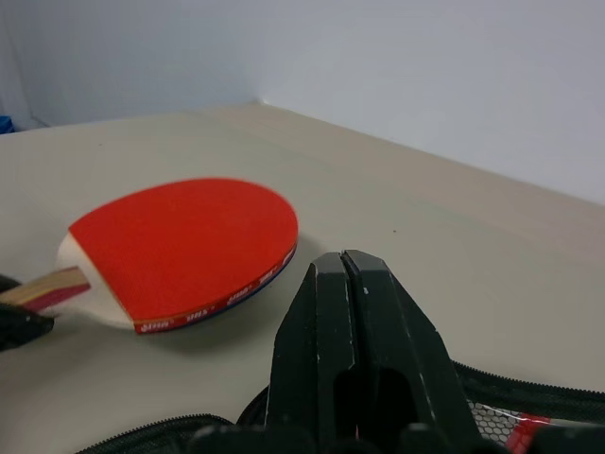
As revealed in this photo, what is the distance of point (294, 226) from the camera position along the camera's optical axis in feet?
0.879

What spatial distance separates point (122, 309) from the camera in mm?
210

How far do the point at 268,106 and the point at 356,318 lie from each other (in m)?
0.800

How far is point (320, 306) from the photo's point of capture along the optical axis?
69 mm

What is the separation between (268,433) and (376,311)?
0.094 ft

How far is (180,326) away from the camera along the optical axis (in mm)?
208

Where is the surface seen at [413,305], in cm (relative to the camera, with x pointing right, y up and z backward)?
(2.2, -1.5, -7.1)

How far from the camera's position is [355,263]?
8.1 cm

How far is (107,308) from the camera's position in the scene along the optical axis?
0.695ft

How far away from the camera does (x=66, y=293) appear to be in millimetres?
219

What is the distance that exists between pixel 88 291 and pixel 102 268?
2.0cm

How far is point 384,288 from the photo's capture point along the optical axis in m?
0.072

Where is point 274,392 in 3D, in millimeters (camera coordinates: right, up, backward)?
(-4, -25, -58)

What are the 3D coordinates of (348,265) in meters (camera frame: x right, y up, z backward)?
(0.011, -0.008, -0.081)

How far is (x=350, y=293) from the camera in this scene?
0.242ft

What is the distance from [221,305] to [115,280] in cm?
7.1

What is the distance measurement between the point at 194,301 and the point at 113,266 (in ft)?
0.223
